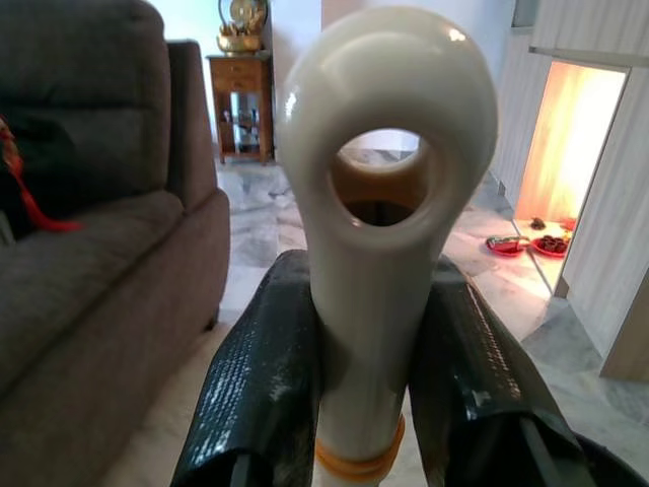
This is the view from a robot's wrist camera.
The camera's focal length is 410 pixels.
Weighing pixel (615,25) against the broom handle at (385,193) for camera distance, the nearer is the broom handle at (385,193).
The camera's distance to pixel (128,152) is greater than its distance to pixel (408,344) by 0.76m.
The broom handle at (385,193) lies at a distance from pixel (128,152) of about 0.89m.
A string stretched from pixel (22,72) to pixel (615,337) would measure 1.50m.
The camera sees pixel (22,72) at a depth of 0.82m.
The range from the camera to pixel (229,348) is 0.06m.
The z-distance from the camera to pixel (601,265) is 1.18m.
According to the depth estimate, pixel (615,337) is 1.07m from the camera.
